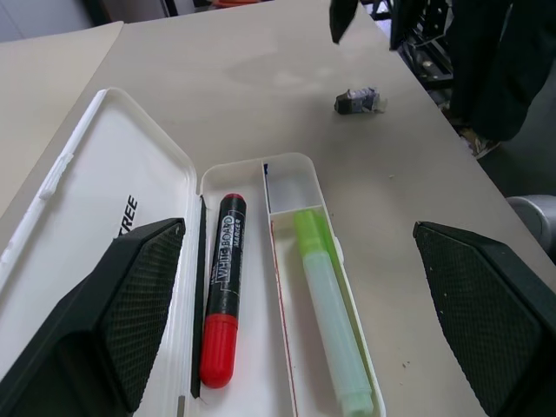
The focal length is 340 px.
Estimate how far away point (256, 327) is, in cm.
18.8
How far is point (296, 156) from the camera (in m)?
0.263
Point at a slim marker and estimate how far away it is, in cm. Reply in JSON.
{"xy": [221, 301], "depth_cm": 18.6}
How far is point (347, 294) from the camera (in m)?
0.181
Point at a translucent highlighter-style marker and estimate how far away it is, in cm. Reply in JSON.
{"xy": [330, 311], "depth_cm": 16.8}
